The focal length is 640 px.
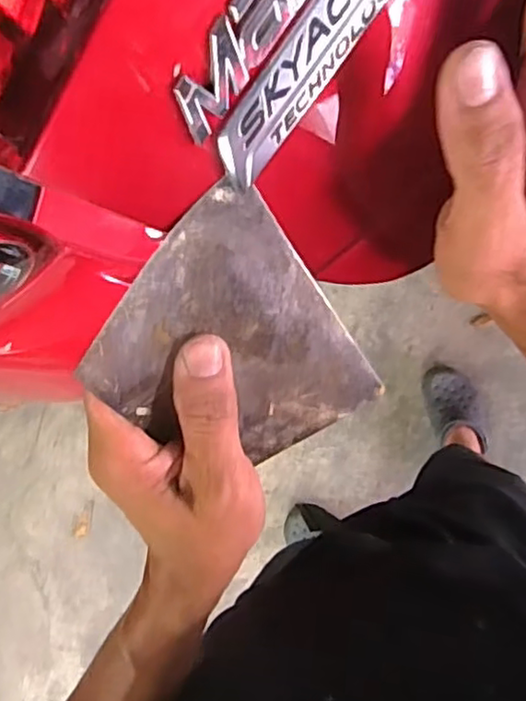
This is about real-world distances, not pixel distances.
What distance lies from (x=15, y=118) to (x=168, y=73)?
4.9cm

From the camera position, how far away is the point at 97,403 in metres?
0.253

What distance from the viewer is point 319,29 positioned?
0.215 m

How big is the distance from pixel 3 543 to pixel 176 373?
146.8 centimetres

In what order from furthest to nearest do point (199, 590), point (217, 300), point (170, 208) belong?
point (199, 590), point (217, 300), point (170, 208)

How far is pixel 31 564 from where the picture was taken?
1501 millimetres

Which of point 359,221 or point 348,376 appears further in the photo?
point 348,376

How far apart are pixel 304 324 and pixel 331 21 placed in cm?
11.9

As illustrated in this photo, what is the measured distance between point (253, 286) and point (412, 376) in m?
1.163

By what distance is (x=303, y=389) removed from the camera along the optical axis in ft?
1.009

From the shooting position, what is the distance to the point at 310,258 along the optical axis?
27.7 centimetres

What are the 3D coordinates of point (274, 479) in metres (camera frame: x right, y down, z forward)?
(0.026, 0.291, 1.400)

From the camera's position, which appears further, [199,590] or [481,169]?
[199,590]

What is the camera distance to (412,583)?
421mm

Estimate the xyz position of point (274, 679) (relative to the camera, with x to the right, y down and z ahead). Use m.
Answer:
(0.008, 0.220, 0.406)

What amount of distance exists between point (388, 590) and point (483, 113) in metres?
0.318

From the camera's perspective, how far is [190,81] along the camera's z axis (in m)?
0.212

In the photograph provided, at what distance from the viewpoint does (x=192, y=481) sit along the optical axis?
268mm

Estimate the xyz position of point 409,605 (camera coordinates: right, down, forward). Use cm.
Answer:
(9.8, 17.2, 41.3)

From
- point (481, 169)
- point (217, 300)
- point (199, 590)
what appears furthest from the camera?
point (199, 590)

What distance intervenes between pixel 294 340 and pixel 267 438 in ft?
0.179

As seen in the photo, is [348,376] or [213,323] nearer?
[213,323]

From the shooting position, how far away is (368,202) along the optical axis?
0.892 feet
